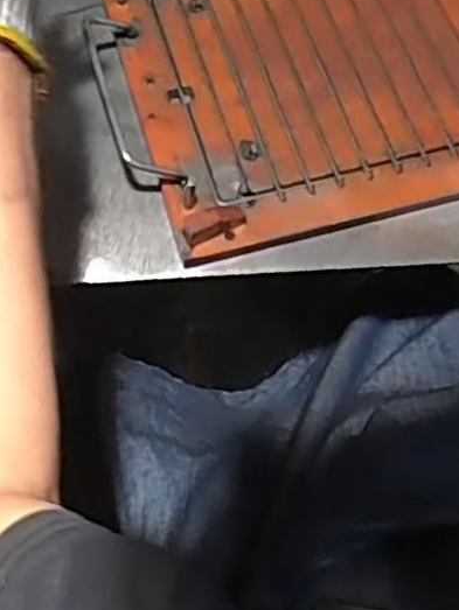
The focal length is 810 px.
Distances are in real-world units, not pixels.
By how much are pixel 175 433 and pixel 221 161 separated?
8.83 inches

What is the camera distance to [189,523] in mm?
538

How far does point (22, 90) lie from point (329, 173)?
10.00 inches

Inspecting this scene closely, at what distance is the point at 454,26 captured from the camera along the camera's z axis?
23.18 inches

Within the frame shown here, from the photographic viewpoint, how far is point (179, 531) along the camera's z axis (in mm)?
528

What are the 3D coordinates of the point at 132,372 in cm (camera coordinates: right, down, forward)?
(-8.5, 5.7, 70.3)

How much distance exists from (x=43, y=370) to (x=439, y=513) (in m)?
0.145

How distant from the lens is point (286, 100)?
1.815 feet

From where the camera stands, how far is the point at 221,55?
1.846ft

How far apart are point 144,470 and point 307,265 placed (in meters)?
0.182

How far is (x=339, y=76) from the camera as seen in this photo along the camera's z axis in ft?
1.860

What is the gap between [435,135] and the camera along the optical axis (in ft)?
1.819

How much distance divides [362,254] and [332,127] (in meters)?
0.090

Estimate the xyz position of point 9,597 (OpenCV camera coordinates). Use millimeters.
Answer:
(-57, 75, 212)

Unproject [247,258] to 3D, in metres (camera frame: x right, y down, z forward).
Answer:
(0.010, -0.031, 0.526)

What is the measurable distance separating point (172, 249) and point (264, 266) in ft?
0.199

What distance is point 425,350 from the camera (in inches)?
25.67

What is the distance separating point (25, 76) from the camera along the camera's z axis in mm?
336
